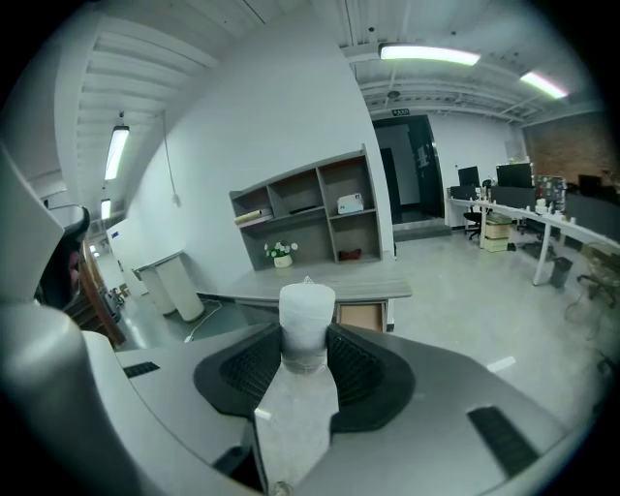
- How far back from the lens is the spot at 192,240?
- 130.0cm
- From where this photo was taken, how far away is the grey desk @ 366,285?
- 54.8cm
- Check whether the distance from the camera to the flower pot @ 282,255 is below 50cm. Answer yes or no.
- no
